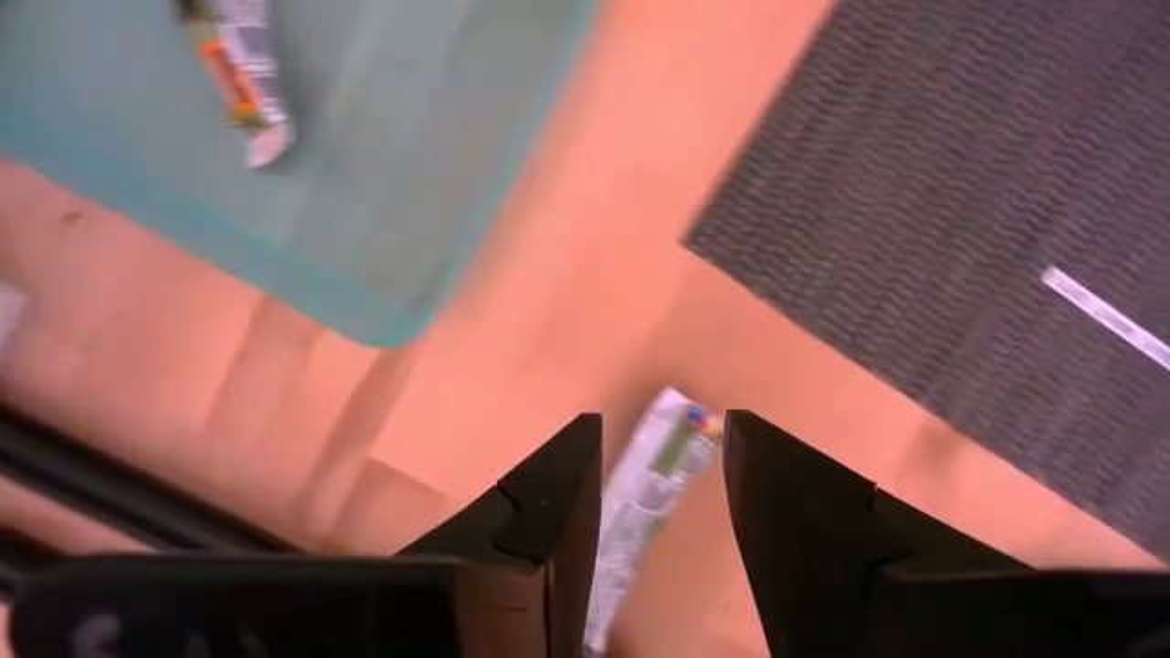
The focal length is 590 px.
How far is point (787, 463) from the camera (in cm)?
8.1
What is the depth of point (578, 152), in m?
0.281
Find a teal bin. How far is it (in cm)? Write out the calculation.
Position in the image: (395, 183)
Endpoints: (41, 173), (518, 173)
Size in the image = 518 − 41 = 477 px
Real size ≈ 21.1 cm
Depth = focal length × real size / size in the image = 590 × 21.1 / 477 = 26.1 cm
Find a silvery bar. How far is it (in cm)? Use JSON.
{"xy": [644, 492], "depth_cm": 27.2}
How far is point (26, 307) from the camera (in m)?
0.263
